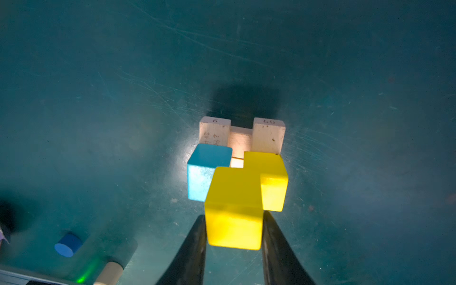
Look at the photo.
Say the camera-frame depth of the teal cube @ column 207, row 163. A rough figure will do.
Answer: 11 cm
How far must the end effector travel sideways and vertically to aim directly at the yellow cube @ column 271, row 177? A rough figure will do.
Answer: 3 cm right, 1 cm up
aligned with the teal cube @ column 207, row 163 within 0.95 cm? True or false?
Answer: False
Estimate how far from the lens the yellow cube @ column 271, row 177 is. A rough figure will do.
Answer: 11 cm
